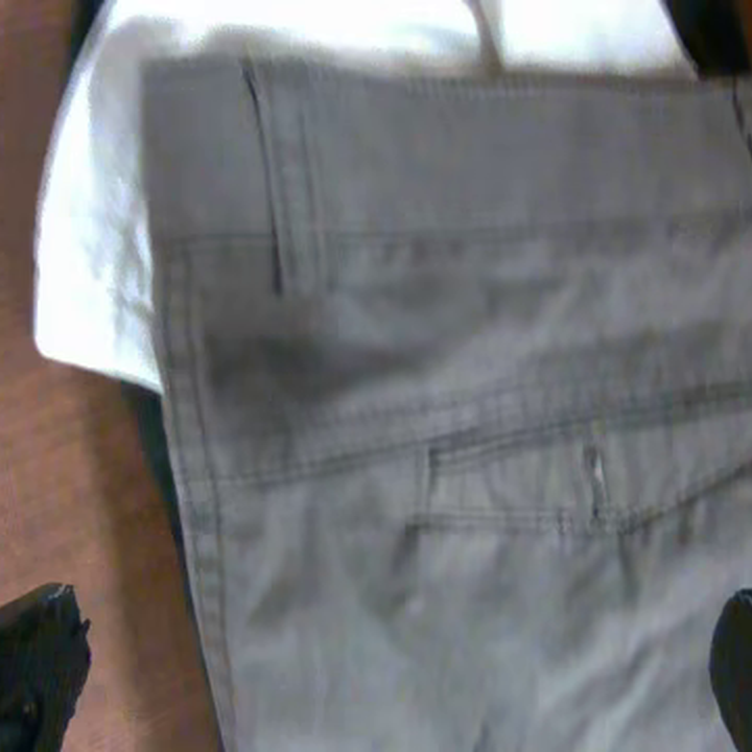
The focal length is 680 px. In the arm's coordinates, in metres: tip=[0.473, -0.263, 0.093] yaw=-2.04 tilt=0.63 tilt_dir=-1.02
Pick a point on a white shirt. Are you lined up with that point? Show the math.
White shirt: pixel (420, 38)
Where the gripper would land if lowered straight down: (278, 536)
Gap right in the picture ≈ 0.036 m
Gap up in the picture ≈ 0.142 m
Picture right, in the arm's axes = (cos(yaw), sin(yaw)) = (cos(-2.04), sin(-2.04)) = (-0.452, -0.892)
Picture up, in the arm's axes = (-sin(yaw), cos(yaw)) = (0.892, -0.452)
Move = gap right × picture right + gap up × picture up = 0.036 × (-0.452, -0.892) + 0.142 × (0.892, -0.452) = (0.110, -0.096) m
New position = tip + move = (0.473, -0.263) + (0.110, -0.096) = (0.583, -0.359) m
Distance to move = √(0.110² + (-0.096)²) = 0.146 m
Lined up (within 0.02 m)? 0.146 ≥ 0.02, so no
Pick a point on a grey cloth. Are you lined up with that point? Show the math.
Grey cloth: pixel (546, 452)
Where the gripper would land if lowered straight down: (278, 536)
Gap right in the picture ≈ 0.083 m
Gap up in the picture ≈ 0.022 m
Picture right, in the arm's axes = (cos(yaw), sin(yaw)) = (cos(-2.04), sin(-2.04)) = (-0.452, -0.892)
Picture up, in the arm's axes = (-sin(yaw), cos(yaw)) = (0.892, -0.452)
Move = gap right × picture right + gap up × picture up = 0.083 × (-0.452, -0.892) + 0.022 × (0.892, -0.452) = (-0.018, -0.084) m
New position = tip + move = (0.473, -0.263) + (-0.018, -0.084) = (0.455, -0.347) m
Distance to move = √((-0.018)² + (-0.084)²) = 0.086 m
Lined up (within 0.02 m)? 0.086 ≥ 0.02, so no
